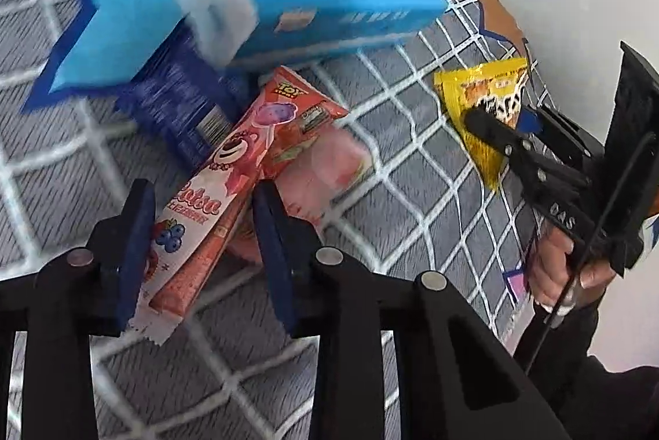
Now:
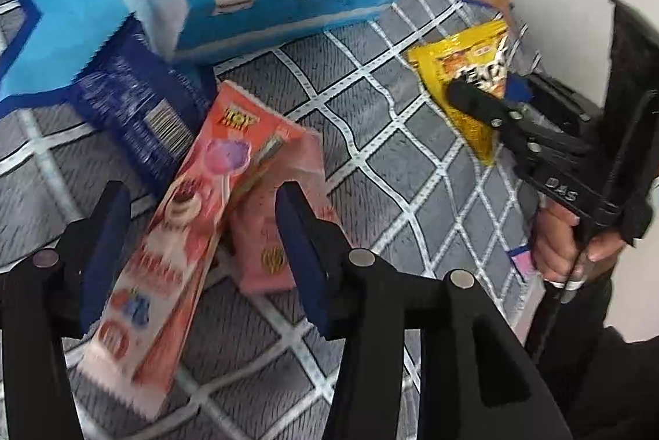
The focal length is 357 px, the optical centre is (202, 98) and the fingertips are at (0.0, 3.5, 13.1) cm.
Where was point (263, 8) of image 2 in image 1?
[315, 28]
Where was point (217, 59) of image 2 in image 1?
[265, 69]
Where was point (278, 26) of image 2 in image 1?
[321, 44]
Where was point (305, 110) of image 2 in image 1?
[338, 124]
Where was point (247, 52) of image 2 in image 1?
[290, 65]
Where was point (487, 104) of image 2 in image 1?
[502, 132]
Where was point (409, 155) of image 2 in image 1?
[425, 174]
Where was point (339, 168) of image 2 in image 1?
[365, 181]
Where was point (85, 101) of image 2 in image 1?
[142, 108]
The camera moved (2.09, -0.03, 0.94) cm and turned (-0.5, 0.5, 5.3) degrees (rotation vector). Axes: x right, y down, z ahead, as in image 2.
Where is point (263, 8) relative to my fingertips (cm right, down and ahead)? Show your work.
In image 1: (315, 28)
Lens distortion: too large to triangulate
Estimated depth ≈ 14.0 cm
Right of the camera ≈ 2.5 cm
Down from the camera ≈ -3.7 cm
Offset = (right, down, depth) - fingertips = (2.5, -3.7, 14.0) - (0.0, 3.5, 13.1) = (2.5, -7.2, 0.9) cm
Is that point where the fingertips would close? no
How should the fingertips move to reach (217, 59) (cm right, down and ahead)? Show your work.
In image 1: (265, 69)
Lens distortion: small
Without the rotation = (265, 69) rotated by (0.5, -0.5, -5.3) degrees = (259, 60)
Parallax in x = 259 - 217 = 42 px
Pixels from centre = 259 - 202 = 57 px
Depth = (focal length * move right - pixels from centre * move ahead) / parallax = (357 * 2.09 - 57 * 0.94) / 42 = (746.13 - 53.58) / 42 = 692.55 / 42 = 16.5 cm
Right of the camera = (x - centre x) * depth / focal length = (217 - 202) * 16.5 / 357 = 0.7 cm
Down from the camera = (y - centre y) * depth / focal length = (59 - 98) * 16.5 / 357 = -1.8 cm
Offset = (right, down, depth) - fingertips = (0.7, -1.8, 16.5) - (0.0, 3.5, 13.1) = (0.7, -5.3, 3.4) cm
Is that point where the fingertips would close? no
